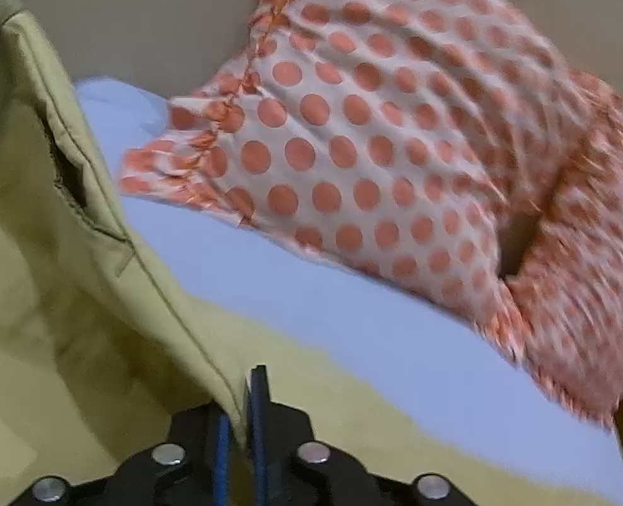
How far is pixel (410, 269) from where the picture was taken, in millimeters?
398 mm
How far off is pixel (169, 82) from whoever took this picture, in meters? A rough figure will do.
0.46 m
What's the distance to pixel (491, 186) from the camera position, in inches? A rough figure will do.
17 in
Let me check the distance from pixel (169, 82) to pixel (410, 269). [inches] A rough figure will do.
15 in
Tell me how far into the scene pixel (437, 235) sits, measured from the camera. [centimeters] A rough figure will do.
39 cm
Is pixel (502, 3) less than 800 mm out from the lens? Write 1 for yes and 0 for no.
1
